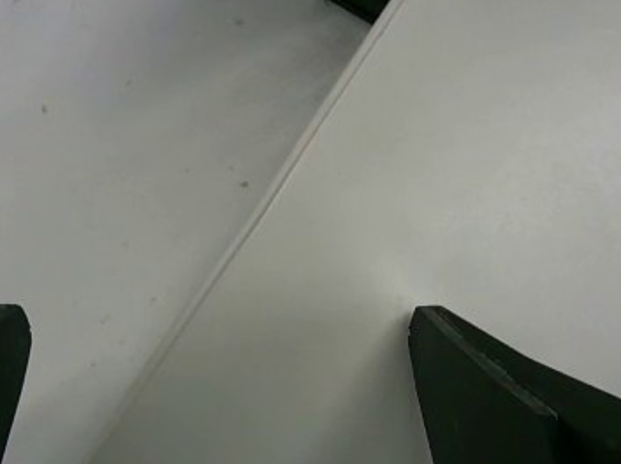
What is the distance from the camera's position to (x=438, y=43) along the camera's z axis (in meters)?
0.16

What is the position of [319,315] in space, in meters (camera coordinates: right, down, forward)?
(0.002, 0.019, 0.154)

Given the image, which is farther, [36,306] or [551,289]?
[36,306]

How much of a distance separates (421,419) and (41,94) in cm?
26.9

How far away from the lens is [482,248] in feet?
0.51

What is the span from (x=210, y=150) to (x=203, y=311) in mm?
184

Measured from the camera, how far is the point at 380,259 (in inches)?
6.10

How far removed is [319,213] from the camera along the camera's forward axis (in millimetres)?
157

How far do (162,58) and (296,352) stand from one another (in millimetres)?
226

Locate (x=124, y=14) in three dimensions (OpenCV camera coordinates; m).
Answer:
(-0.094, -0.109, 0.340)

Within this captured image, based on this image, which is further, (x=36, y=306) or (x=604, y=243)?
(x=36, y=306)

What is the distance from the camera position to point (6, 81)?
338 millimetres

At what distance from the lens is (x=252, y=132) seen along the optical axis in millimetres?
328

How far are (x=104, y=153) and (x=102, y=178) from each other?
0.040 ft

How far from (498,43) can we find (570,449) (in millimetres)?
105

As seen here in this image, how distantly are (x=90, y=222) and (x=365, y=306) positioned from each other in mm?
210

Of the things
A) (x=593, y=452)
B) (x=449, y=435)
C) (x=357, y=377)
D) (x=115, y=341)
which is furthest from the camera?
(x=115, y=341)

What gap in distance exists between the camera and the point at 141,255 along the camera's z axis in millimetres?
322

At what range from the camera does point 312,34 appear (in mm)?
333

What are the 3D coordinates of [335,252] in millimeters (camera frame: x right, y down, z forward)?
(5, 5, 155)

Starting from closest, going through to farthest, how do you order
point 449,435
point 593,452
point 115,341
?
point 593,452 → point 449,435 → point 115,341

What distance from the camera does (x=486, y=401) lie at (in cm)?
10.8

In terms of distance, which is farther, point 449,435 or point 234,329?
point 234,329
